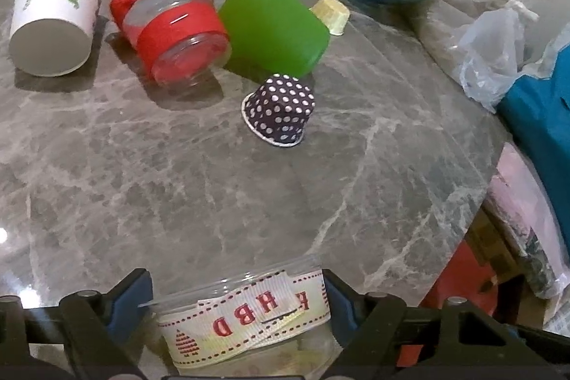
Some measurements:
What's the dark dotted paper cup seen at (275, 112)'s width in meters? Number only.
0.05
